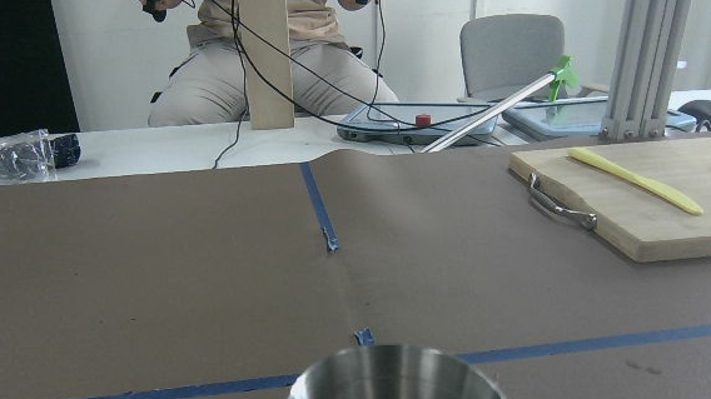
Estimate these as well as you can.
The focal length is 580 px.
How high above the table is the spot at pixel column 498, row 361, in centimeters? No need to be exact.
0
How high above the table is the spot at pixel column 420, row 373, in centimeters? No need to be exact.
11
